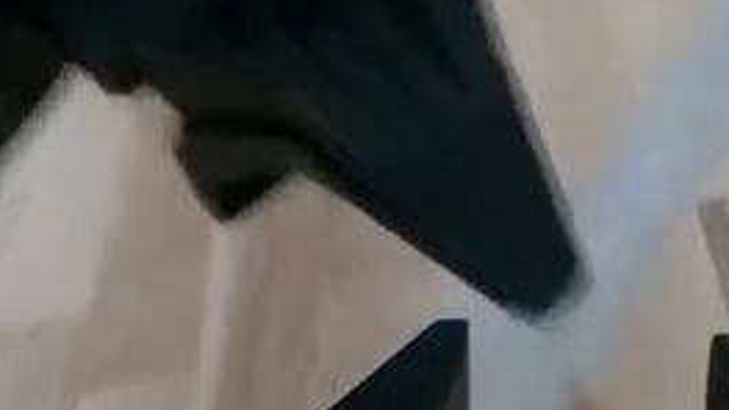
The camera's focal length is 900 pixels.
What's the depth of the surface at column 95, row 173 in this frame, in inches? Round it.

16 inches

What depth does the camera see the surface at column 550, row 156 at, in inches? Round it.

12 inches

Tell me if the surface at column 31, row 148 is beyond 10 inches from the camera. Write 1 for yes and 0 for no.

1

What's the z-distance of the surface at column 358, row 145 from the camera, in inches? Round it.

6 inches

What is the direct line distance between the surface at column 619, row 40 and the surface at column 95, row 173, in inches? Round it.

9 inches

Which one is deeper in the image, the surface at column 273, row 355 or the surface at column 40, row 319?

the surface at column 40, row 319

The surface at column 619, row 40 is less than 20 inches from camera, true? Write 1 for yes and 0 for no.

1

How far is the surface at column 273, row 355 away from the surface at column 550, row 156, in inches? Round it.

5 inches

